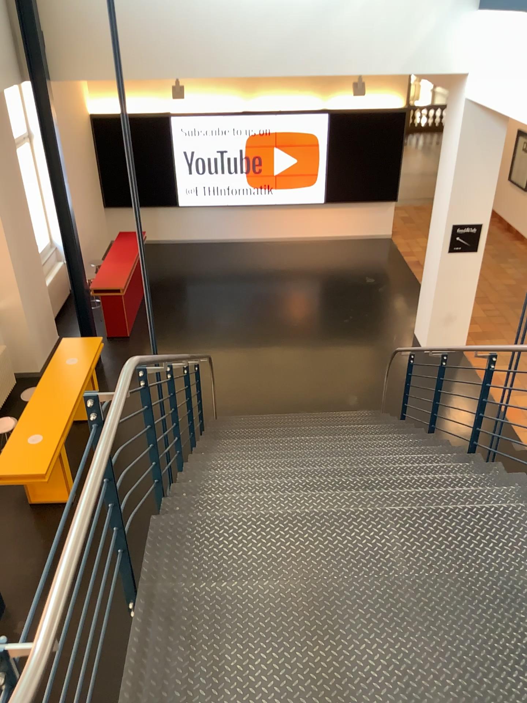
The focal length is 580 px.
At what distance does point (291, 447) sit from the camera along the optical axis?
14.4 ft

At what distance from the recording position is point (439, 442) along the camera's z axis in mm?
4801

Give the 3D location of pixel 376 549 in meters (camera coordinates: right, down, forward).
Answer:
(0.51, 0.93, 2.63)

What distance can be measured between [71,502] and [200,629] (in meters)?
1.00

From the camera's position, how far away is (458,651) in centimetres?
221

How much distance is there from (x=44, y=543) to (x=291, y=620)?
111 centimetres

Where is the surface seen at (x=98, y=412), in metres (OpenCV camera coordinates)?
(-0.53, 0.22, 1.88)

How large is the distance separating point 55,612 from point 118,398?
28.5 inches

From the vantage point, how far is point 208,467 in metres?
3.76

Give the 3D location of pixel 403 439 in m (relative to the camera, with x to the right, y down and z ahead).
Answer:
(1.18, 0.80, 4.86)

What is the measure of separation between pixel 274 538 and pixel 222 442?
6.26ft

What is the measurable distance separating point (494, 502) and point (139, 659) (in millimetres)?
1804

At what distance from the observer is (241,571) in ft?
8.27

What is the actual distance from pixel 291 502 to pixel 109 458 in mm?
1057

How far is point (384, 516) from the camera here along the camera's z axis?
2855mm

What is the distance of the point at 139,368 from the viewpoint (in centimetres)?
287

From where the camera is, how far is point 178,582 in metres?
2.48

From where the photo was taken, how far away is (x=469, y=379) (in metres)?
4.84
